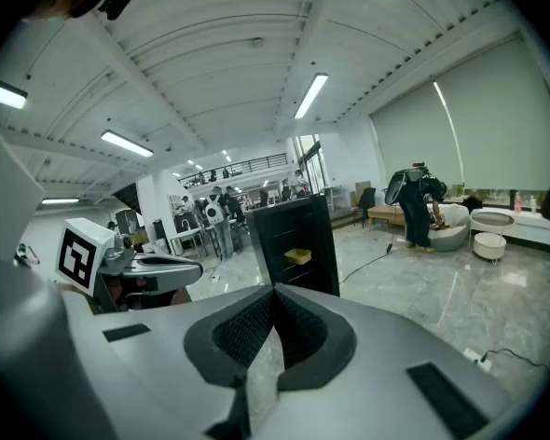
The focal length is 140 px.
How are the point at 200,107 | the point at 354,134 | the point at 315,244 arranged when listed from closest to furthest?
1. the point at 315,244
2. the point at 200,107
3. the point at 354,134

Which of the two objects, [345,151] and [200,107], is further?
[345,151]

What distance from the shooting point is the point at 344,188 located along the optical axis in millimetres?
4093

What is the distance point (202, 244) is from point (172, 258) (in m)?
3.949

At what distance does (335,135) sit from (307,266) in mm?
4479

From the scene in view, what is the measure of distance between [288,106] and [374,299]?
337.5 centimetres

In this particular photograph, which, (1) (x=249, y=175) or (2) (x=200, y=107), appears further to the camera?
(1) (x=249, y=175)

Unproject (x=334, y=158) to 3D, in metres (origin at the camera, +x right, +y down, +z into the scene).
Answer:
(1.944, -2.022, 4.189)

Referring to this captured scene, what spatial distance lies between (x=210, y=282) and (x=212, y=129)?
311.1 cm

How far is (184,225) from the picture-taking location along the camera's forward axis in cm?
355.2

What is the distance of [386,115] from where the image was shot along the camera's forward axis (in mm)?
2157

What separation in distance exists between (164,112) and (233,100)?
1.147 metres

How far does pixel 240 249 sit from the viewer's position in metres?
3.574

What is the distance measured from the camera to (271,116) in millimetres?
2711

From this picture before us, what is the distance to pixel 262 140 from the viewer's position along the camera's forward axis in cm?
345.1

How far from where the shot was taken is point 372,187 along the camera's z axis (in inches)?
113.28

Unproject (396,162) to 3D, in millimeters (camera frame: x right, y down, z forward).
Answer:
(2650, -1226, 2372)

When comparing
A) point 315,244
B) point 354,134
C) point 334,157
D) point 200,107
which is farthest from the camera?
point 334,157

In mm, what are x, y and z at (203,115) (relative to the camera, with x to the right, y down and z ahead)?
(-1314, -1926, 2057)

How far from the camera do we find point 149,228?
3.418 meters

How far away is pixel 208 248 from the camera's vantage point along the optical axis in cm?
386.7

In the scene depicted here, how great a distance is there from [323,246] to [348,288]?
947mm

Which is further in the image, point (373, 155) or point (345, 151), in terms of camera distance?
point (345, 151)
